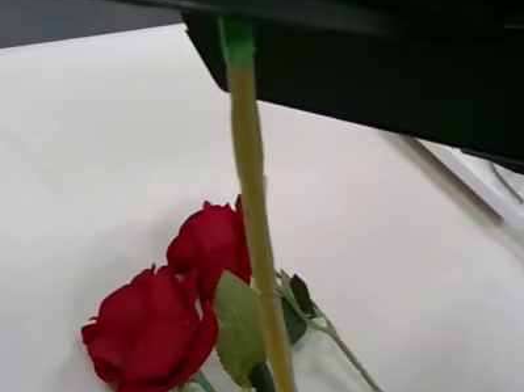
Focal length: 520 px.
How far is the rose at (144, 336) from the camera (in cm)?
32.1
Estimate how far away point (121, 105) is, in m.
0.523
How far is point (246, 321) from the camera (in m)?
0.327
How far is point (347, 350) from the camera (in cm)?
42.3
